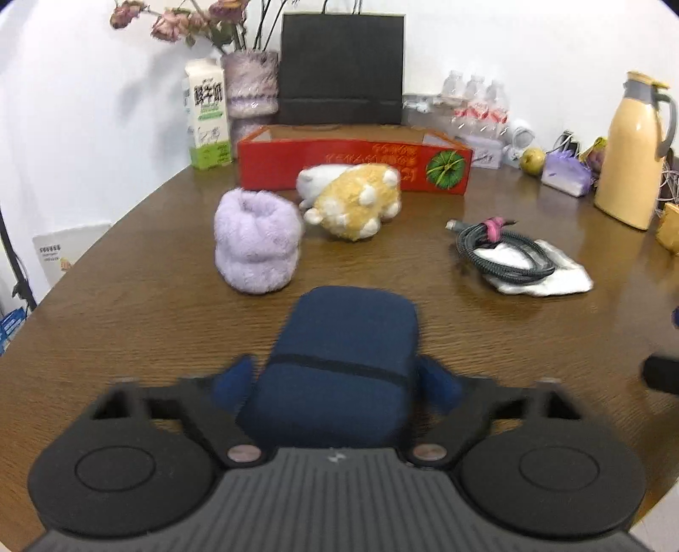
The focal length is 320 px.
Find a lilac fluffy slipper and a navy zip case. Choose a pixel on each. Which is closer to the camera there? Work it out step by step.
Lilac fluffy slipper: pixel (255, 246), depth ~ 19.4 cm
Navy zip case: pixel (340, 361), depth ~ 13.1 cm
Depths: 13.1 < 19.4
Closer to the camera: navy zip case
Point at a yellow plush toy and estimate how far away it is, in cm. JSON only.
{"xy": [359, 202], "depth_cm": 26.3}
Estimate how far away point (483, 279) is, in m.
0.239
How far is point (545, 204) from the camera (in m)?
0.440
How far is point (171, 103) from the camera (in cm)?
61.8
